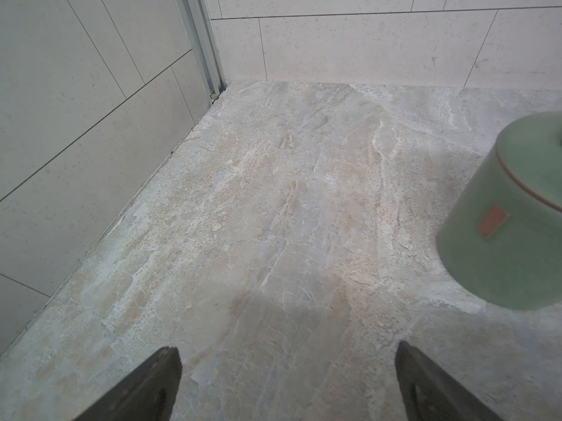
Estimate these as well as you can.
I want to know how far the surface at (155, 87) is from the camera. Round it. Use a full sentence. Answer: The estimated depth of the surface at (155, 87) from the camera is 0.34 m.
Checking: how far is the surface at (253, 70) from my camera right now? Round it. Use a full sentence. Answer: The camera is separated from the surface at (253, 70) by 0.41 m.
Give me the range from the camera to the surface at (447, 90). Round it. Use a full sentence. Answer: Looking through the camera, the surface at (447, 90) is about 0.31 m away.
